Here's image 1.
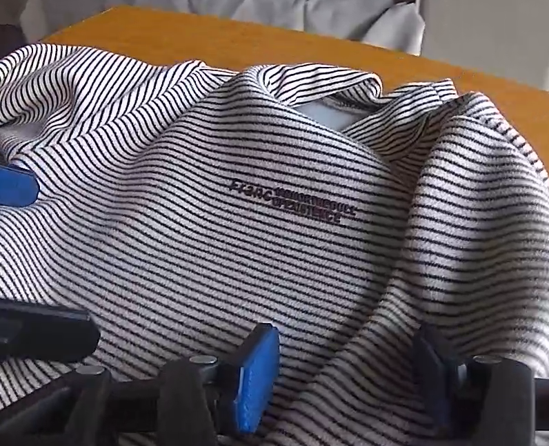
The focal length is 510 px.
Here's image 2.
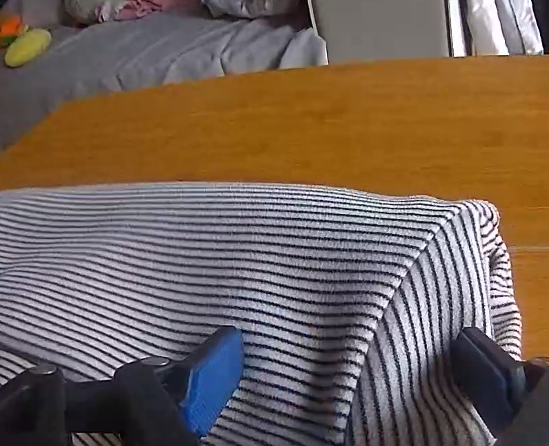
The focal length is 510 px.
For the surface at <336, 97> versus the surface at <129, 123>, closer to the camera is the surface at <336, 97>.
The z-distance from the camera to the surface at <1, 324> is 16.8 centimeters.
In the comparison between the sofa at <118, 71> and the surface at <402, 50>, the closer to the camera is the surface at <402, 50>.
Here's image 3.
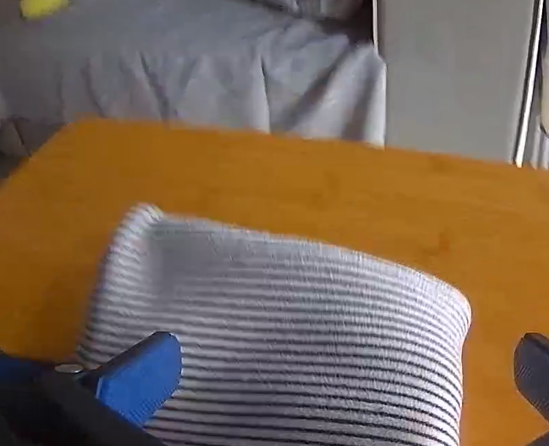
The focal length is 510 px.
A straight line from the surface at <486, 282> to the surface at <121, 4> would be 114.9 centimeters long.
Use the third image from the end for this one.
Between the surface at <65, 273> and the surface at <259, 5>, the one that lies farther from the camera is the surface at <259, 5>.
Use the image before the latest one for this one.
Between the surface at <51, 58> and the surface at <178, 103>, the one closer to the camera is the surface at <178, 103>.
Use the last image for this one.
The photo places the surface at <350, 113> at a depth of 78.7 centimeters.
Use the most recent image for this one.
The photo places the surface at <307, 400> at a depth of 15.5 centimeters.
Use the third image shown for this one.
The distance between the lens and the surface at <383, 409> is 14.9 centimeters.
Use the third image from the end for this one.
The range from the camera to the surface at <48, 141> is 24.7 centimeters.
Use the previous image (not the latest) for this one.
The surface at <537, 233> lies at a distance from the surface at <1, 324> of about 23.8 centimeters.
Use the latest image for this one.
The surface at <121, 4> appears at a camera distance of 114.1 centimeters.
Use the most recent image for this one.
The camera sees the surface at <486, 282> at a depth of 27.5 centimeters.
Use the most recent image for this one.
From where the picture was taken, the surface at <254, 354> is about 17.1 centimeters away.
